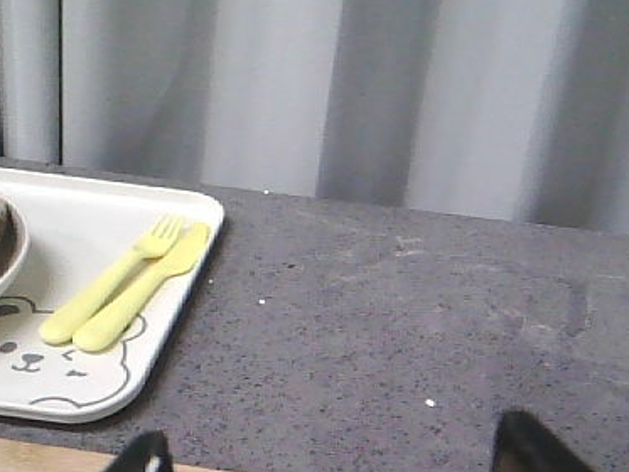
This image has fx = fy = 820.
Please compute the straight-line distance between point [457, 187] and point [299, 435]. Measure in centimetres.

about 34.3 cm

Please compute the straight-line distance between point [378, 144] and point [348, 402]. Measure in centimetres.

about 30.7 cm

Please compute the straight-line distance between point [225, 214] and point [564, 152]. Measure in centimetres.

about 28.6 cm

